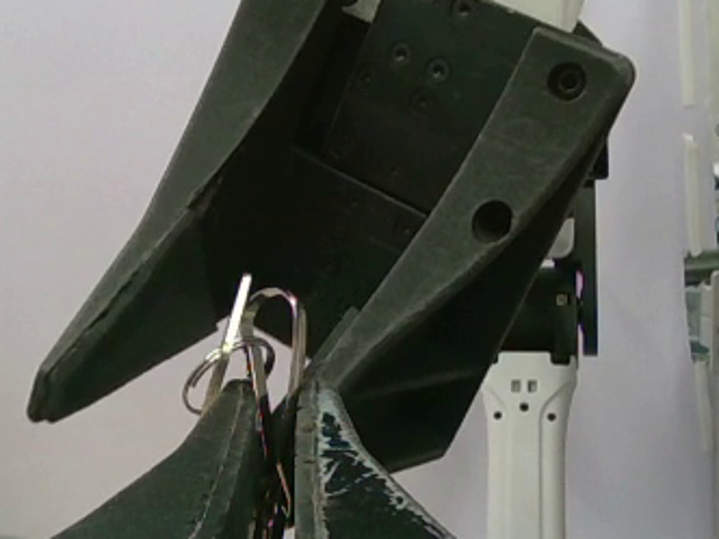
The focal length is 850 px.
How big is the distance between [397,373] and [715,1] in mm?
639

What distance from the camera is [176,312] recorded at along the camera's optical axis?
0.610 ft

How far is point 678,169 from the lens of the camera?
0.781 m

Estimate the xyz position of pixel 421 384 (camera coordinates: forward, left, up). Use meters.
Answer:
(0.189, -0.014, -0.025)

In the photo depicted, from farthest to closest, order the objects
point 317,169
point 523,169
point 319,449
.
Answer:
point 317,169
point 523,169
point 319,449

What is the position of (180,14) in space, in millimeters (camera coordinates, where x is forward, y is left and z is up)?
(713, 154, 219)

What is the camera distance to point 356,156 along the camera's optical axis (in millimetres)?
205

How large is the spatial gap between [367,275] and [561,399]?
0.372 metres

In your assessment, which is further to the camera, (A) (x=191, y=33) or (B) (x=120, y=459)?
(B) (x=120, y=459)

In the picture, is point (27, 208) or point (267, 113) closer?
point (267, 113)

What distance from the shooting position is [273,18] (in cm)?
19.0

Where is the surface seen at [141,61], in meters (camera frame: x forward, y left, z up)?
(0.721, 0.189, 0.180)

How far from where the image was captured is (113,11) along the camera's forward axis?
28.01 inches

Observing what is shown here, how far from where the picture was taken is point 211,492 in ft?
0.304

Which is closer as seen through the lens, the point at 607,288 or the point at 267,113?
the point at 267,113

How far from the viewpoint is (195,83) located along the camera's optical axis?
2.390 ft

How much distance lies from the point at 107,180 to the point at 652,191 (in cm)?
49.7

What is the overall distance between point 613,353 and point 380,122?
2.182 feet

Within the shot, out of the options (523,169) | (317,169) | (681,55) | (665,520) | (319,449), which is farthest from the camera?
(665,520)

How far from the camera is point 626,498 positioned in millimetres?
838

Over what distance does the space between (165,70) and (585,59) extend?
0.605 meters

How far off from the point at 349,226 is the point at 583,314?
394mm

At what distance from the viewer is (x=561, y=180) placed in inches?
6.87
